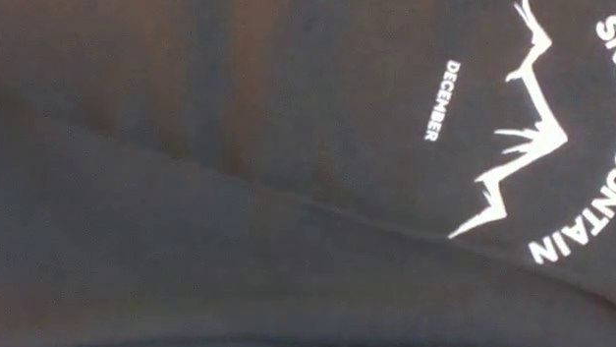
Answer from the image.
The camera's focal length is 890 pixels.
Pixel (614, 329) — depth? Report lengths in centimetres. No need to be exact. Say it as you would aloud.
twenty-nine centimetres
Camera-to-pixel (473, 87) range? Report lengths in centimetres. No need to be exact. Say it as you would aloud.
thirty-one centimetres
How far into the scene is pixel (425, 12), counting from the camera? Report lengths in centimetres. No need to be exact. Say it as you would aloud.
thirty-one centimetres
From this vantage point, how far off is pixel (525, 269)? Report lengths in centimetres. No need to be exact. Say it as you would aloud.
thirty centimetres
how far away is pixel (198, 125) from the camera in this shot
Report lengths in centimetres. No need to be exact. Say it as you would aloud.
thirty-one centimetres
